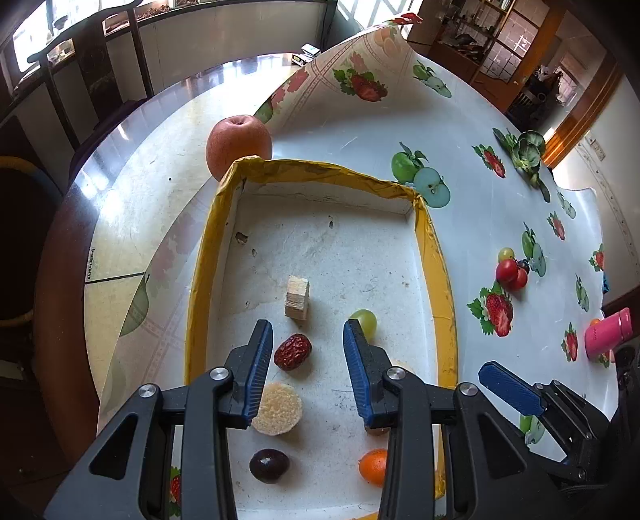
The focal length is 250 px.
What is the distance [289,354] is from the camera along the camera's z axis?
0.163 metres

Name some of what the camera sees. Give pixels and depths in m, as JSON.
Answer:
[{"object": "tray", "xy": [436, 264], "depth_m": 0.206}]

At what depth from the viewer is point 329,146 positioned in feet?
0.919

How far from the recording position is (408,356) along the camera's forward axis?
0.196 meters

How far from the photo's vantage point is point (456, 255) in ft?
0.862

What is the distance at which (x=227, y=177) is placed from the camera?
0.585 feet

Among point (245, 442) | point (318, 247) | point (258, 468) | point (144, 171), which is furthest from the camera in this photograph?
point (144, 171)

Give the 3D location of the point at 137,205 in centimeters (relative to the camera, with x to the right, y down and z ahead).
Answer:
(-22.3, -6.9, 24.0)

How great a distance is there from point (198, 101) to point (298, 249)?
36.8 cm

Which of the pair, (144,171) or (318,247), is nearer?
(318,247)

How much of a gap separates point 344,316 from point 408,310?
0.063 meters

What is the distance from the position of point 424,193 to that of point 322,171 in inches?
5.81

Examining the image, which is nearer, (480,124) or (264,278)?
(264,278)

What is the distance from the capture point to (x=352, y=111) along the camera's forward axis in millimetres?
300

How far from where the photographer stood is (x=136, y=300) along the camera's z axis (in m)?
0.140

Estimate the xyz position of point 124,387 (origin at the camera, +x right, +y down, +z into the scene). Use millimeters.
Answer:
(-135, 90, 115)

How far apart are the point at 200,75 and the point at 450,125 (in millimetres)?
527

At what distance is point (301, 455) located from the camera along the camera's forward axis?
0.144 metres
